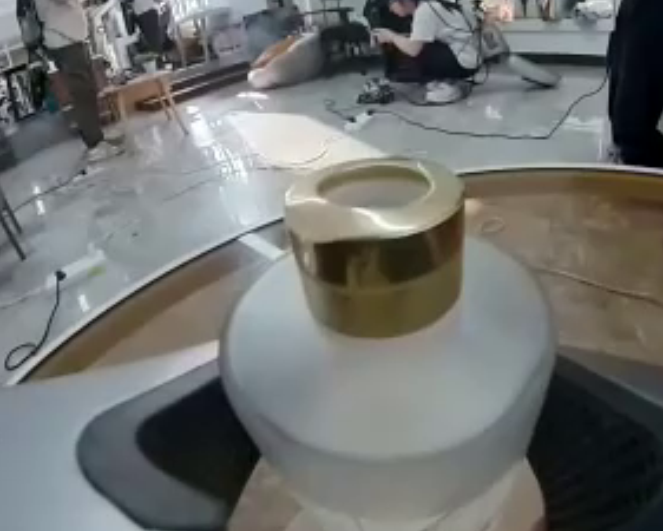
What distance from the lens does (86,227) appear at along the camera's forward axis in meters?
1.49

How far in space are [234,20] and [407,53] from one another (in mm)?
4014

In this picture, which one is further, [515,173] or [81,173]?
[81,173]

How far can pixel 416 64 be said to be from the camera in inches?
69.91

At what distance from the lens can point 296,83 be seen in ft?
10.51

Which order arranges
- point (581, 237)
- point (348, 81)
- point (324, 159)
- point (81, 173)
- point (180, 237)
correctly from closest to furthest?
point (581, 237), point (180, 237), point (324, 159), point (81, 173), point (348, 81)

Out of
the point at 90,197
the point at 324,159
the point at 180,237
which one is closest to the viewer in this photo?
the point at 180,237

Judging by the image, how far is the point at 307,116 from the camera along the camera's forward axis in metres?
2.14

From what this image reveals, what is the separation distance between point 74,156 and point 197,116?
108.3 cm

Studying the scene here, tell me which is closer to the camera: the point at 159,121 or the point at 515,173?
the point at 515,173

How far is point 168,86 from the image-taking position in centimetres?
224.1

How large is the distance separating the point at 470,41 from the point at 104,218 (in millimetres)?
2079

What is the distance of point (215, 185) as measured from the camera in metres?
1.54

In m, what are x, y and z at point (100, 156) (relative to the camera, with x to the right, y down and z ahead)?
(-1.748, -0.710, 2.426)

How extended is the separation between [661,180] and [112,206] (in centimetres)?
192.5

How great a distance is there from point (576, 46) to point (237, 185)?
268.2 centimetres

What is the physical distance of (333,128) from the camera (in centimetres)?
185.0

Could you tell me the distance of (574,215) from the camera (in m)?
0.22

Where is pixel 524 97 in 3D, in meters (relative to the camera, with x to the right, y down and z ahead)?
(1.089, -0.924, 1.660)

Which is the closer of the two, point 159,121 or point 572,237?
point 572,237

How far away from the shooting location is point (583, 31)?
1.87 m

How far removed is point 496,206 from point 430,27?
188.7 centimetres

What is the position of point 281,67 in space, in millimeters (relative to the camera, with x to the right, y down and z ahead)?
(-538, -1856, 3085)
